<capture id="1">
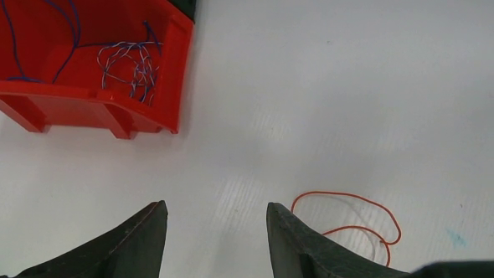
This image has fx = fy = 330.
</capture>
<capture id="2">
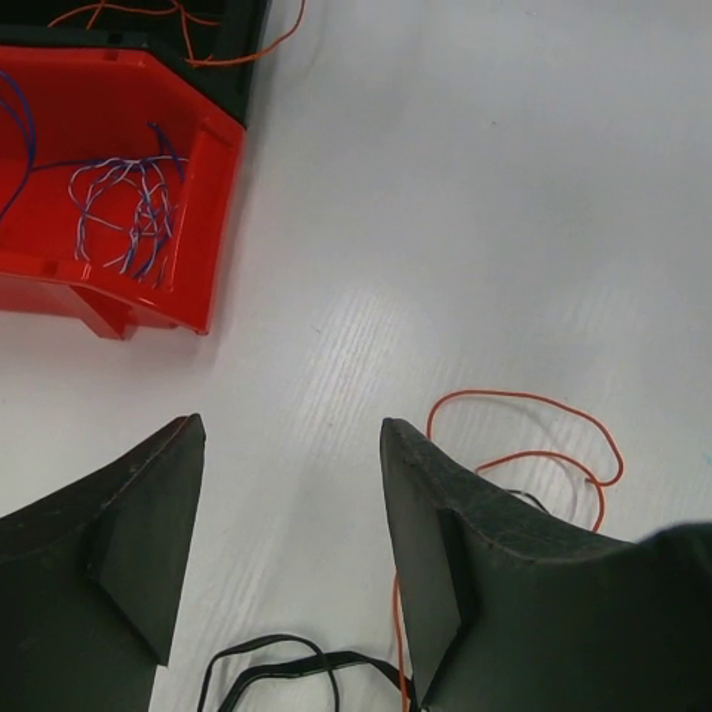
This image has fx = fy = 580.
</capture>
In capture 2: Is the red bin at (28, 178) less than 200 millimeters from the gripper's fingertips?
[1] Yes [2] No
[2] No

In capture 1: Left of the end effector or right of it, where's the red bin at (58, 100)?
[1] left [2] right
[1] left

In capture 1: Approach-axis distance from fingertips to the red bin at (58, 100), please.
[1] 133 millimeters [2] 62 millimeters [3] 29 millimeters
[1] 133 millimeters

